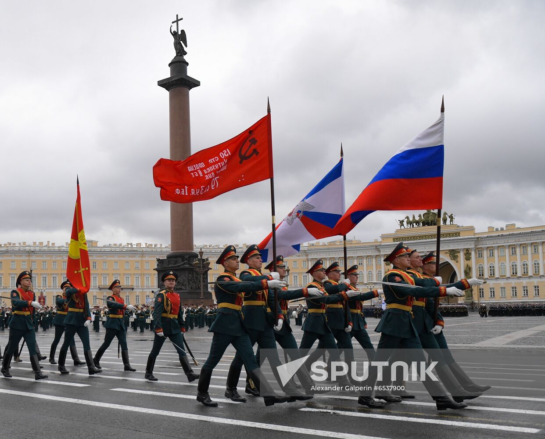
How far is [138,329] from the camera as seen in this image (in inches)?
1378

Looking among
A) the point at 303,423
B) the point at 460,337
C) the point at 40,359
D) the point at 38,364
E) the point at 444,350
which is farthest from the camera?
the point at 460,337

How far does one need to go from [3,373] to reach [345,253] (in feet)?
22.2

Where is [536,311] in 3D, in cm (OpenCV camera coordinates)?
(2221, 778, 5047)

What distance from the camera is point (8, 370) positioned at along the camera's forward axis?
11.1 metres

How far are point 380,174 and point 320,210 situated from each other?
8.19 ft

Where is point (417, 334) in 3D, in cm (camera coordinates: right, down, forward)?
(181, 143, 747)

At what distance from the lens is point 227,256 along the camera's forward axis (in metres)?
7.88

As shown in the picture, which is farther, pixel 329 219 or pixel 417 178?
pixel 329 219

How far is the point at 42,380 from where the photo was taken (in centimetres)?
1037

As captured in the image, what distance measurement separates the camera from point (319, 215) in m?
11.2

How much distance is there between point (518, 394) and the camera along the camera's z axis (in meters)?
8.02

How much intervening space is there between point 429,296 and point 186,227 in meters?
25.9

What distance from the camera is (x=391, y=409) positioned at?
23.1 feet

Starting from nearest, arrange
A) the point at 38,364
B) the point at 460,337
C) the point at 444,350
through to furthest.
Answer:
1. the point at 444,350
2. the point at 38,364
3. the point at 460,337

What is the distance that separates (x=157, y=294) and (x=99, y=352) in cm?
237

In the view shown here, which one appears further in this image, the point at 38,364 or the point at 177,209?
the point at 177,209

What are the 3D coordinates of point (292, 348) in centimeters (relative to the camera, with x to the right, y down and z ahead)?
(28, 176, 820)

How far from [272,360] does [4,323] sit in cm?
3510

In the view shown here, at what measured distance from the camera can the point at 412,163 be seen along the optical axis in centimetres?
864

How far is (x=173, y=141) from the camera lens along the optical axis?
32.0 m

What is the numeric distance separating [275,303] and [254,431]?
187cm

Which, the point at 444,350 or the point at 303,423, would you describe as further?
the point at 444,350
